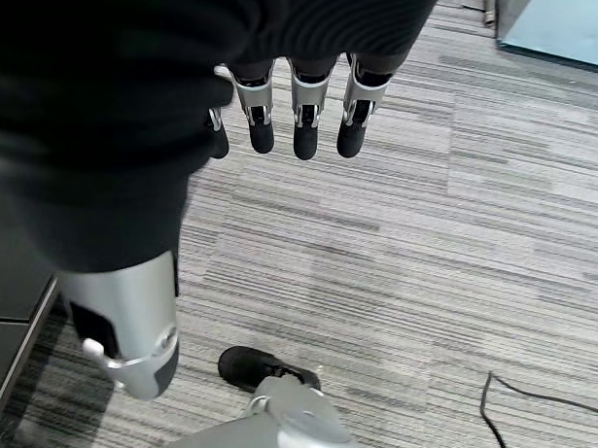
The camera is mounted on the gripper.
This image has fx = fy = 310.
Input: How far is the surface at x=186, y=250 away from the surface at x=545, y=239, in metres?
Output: 0.730 m
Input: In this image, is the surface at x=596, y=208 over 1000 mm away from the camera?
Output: nope
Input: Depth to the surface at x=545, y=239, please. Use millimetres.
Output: 644 mm
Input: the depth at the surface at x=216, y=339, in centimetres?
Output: 55.4 cm
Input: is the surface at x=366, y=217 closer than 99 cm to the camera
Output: yep
